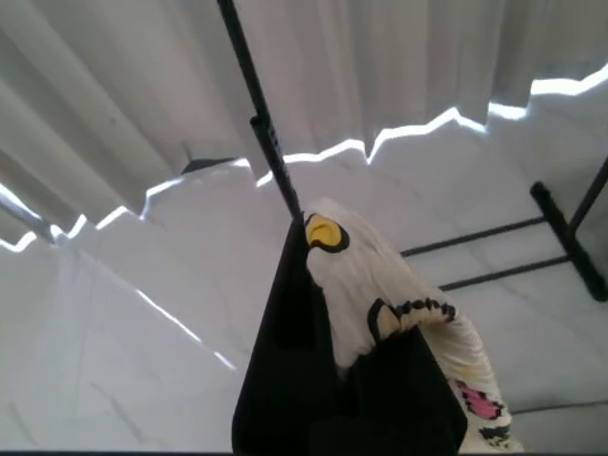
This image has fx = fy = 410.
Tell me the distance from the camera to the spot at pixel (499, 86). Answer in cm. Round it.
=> Around 147 cm.
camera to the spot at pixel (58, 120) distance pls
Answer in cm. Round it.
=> That's 127 cm.
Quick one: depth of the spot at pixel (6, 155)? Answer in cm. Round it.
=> Its depth is about 132 cm.
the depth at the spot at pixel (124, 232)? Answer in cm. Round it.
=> The camera is 160 cm from the spot at pixel (124, 232).
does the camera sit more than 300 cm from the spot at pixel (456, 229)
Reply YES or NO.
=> NO
